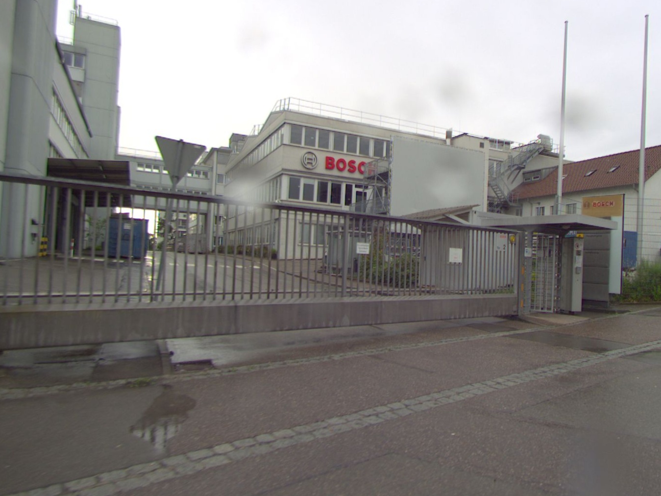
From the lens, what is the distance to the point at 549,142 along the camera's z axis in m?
51.7

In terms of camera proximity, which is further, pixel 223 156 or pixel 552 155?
pixel 223 156

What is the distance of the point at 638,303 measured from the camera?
14175 mm

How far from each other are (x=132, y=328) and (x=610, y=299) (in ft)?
44.7

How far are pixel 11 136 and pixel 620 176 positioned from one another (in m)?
40.7

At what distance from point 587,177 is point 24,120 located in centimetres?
4141

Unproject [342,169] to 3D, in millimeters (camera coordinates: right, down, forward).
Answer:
(1112, -6589, 42457)

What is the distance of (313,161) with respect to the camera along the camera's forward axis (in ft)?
136

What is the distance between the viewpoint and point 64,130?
3857 cm

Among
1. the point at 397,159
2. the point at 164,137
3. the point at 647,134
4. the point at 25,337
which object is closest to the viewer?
the point at 25,337

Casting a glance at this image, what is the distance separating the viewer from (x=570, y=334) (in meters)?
9.34

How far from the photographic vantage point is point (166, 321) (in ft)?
22.9

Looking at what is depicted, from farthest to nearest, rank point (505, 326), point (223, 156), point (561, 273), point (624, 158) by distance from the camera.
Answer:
point (223, 156) → point (624, 158) → point (561, 273) → point (505, 326)

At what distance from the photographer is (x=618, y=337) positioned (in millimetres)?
8719

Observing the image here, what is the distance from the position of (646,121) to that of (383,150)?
97.7 ft

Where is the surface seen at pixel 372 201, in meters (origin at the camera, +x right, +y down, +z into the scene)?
(3.38, -3.54, 38.54)

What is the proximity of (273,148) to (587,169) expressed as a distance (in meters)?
29.4

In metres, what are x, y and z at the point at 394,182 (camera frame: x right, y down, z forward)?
(4.76, -4.69, 35.78)

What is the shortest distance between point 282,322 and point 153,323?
6.55ft

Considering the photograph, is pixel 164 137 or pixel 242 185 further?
pixel 242 185

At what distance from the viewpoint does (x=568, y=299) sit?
12717mm

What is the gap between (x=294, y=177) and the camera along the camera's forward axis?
1621 inches

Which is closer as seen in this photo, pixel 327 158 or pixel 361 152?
pixel 327 158
